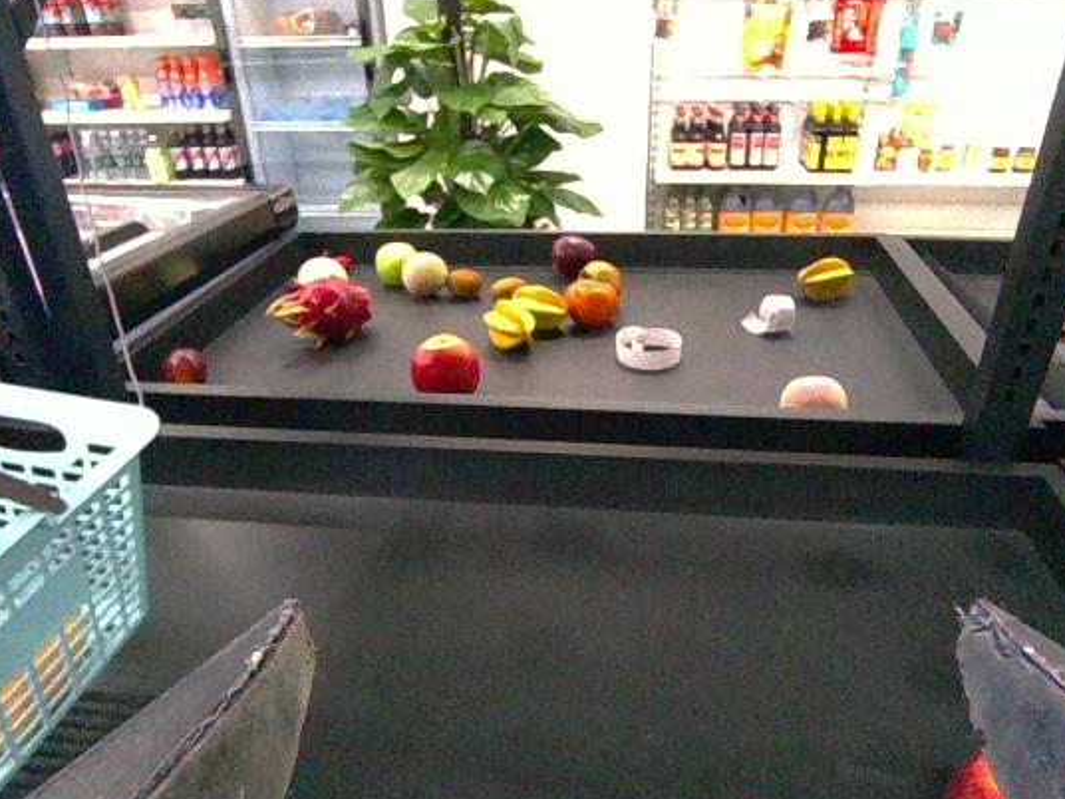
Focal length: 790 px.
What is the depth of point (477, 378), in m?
1.089
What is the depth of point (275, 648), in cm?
8.7
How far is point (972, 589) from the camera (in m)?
0.732
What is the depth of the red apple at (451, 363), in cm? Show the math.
True size ≈ 9.0 cm
Endpoints: (412, 363), (479, 363)
Size in pixels = 479 - 412 = 67 px
Distance from the camera = focal length * true size / size in pixels = 790 * 9.0 / 67 = 106.1 cm
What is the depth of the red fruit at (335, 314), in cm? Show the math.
True size ≈ 11.6 cm
Endpoints: (295, 287), (359, 330)
Size in pixels = sqrt((359 - 295)^2 + (330 - 287)^2) = 77 px
Distance from the camera = focal length * true size / size in pixels = 790 * 11.6 / 77 = 119.0 cm
